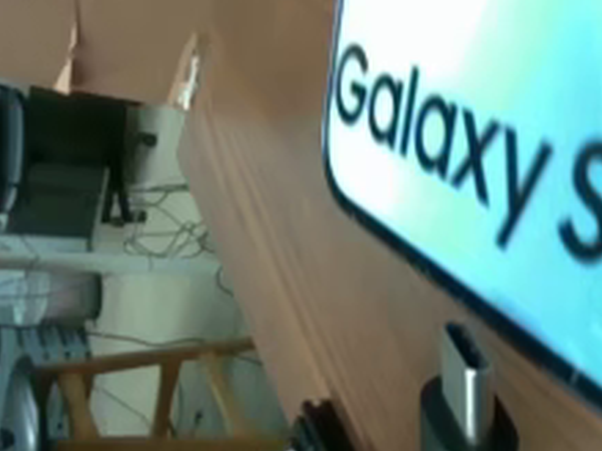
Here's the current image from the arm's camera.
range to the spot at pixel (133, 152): 149.4 inches.
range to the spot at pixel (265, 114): 29.2 inches.
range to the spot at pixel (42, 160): 147.0 inches.
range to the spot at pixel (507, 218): 2.8 inches.
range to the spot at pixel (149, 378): 108.5 inches.
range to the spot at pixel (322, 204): 25.1 inches.
